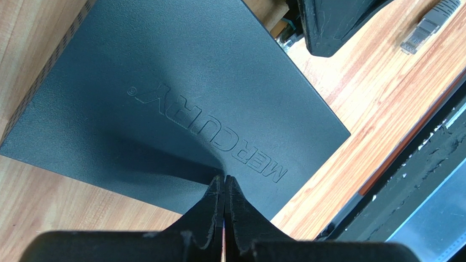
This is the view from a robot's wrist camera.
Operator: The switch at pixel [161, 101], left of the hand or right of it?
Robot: left
